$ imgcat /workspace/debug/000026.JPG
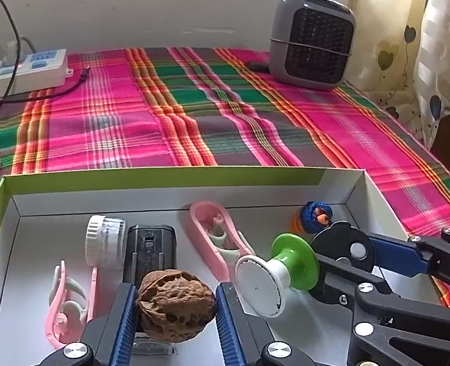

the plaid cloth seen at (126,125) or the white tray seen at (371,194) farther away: plaid cloth
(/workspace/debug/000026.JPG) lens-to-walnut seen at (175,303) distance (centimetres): 9.8
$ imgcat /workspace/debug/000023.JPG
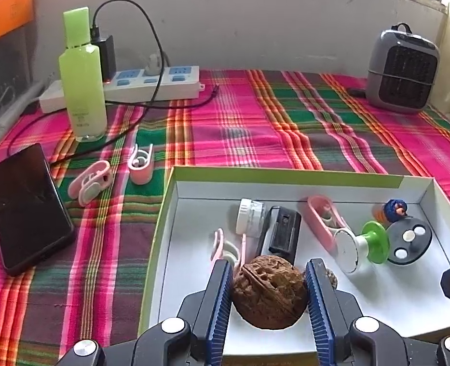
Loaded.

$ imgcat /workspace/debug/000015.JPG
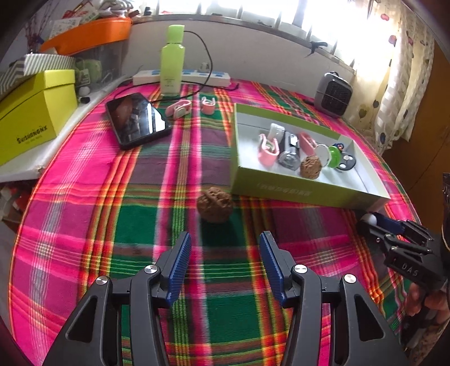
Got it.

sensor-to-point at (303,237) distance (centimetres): 15.1
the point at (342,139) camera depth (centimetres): 26.2
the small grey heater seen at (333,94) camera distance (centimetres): 38.0
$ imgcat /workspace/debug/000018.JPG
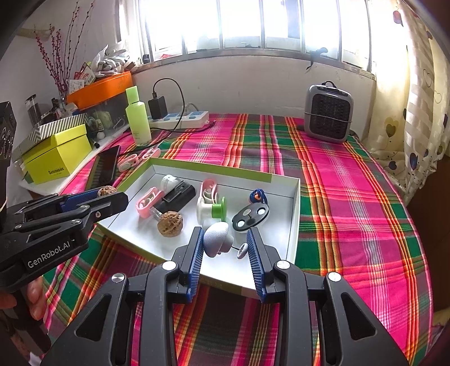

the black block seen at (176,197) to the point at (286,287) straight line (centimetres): 18.1
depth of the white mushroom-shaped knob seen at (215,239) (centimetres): 10.5
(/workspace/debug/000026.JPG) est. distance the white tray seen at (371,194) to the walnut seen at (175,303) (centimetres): 16.3
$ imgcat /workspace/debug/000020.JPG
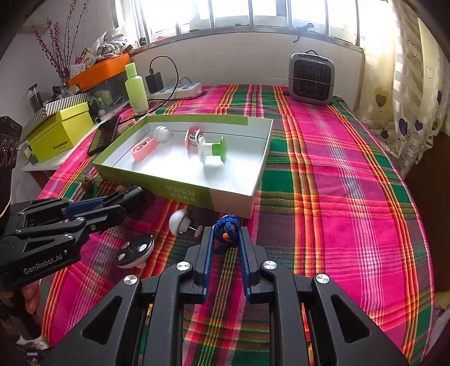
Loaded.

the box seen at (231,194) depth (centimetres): 14.6
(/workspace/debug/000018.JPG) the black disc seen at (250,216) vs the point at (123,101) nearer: black disc seen at (250,216)
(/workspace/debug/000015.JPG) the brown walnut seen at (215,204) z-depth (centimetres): 13.3
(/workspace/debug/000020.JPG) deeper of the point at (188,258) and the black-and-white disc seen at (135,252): black-and-white disc seen at (135,252)
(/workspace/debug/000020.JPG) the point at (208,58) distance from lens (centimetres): 51.0
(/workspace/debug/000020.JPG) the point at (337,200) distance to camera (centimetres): 16.8
